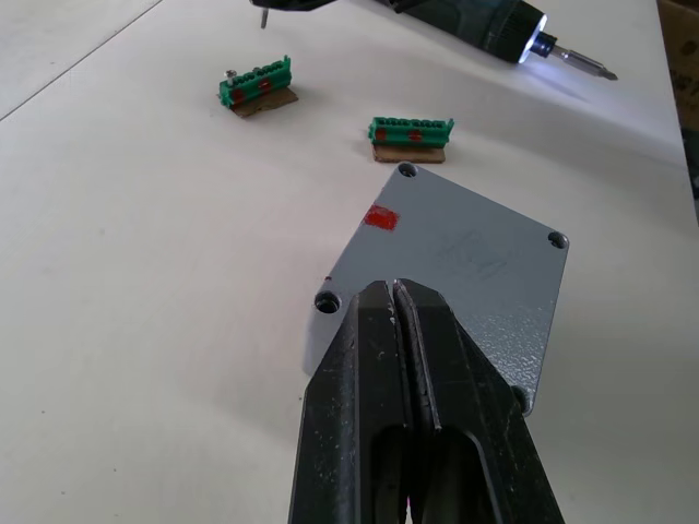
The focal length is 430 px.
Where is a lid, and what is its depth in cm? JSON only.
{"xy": [459, 251], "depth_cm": 14.6}
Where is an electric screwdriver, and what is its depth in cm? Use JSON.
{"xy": [470, 22], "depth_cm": 31.9}
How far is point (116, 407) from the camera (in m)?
0.158
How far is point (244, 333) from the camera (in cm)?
18.2
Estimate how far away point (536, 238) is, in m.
0.154
